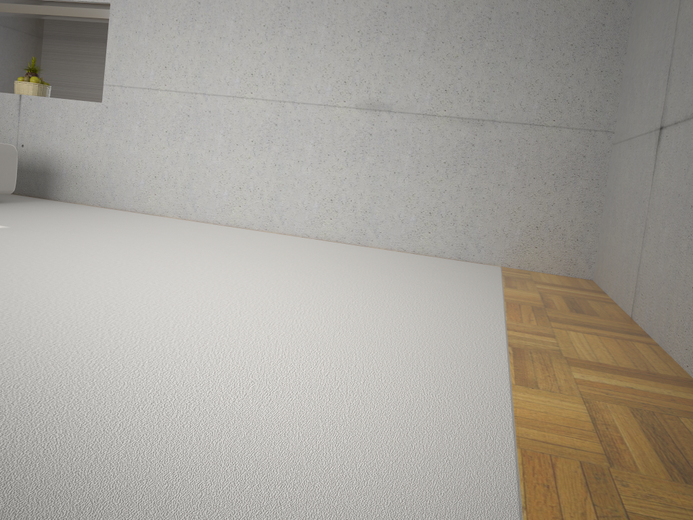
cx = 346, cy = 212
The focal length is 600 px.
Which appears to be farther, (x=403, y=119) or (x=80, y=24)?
(x=80, y=24)

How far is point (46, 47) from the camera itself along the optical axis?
10674 mm

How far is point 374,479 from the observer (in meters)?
1.31

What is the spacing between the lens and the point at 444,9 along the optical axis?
4983 millimetres

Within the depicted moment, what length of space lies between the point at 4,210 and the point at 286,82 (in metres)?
2.55

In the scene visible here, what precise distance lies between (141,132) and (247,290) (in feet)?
10.8

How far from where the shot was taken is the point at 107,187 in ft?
19.1

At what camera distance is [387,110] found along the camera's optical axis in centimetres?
514

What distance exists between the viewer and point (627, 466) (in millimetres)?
1516

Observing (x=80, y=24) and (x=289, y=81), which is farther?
(x=80, y=24)

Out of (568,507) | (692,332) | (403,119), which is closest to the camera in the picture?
(568,507)

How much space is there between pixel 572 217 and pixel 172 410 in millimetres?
4015

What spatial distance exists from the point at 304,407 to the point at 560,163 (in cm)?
378

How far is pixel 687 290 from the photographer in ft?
8.45

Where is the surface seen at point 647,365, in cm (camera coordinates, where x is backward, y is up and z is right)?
(-248, -64, 125)

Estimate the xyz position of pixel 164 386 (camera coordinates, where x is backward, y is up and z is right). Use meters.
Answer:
(-1.67, -0.49, -0.51)

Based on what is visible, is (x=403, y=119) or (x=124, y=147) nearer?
(x=403, y=119)

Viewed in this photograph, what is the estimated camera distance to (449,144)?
5027 millimetres

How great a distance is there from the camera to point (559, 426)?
1723 mm

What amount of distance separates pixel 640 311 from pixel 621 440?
1799 mm

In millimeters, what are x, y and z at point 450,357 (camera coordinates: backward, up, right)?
(-2272, -551, 395)

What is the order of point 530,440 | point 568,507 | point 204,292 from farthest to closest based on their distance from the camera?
point 204,292, point 530,440, point 568,507

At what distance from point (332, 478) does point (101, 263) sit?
2361 millimetres
